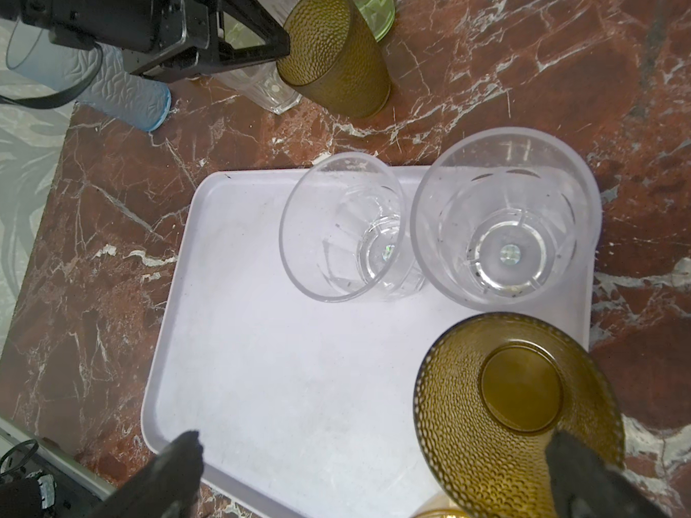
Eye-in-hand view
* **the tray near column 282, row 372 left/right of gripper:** Left
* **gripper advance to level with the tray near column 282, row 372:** 166 mm
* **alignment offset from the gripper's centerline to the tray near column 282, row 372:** 74 mm left, 138 mm down
